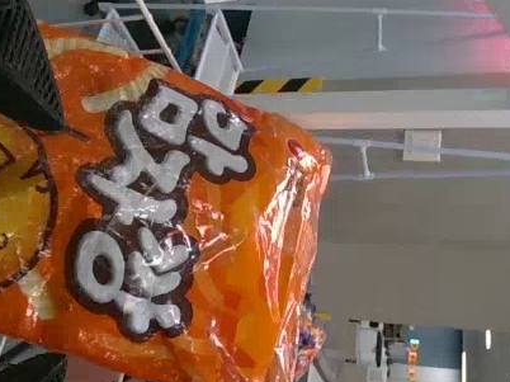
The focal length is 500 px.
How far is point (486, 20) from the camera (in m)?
1.749
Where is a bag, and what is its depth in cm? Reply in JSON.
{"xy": [137, 241], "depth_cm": 20.0}
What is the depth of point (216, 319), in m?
0.210
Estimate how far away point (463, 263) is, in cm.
162.3
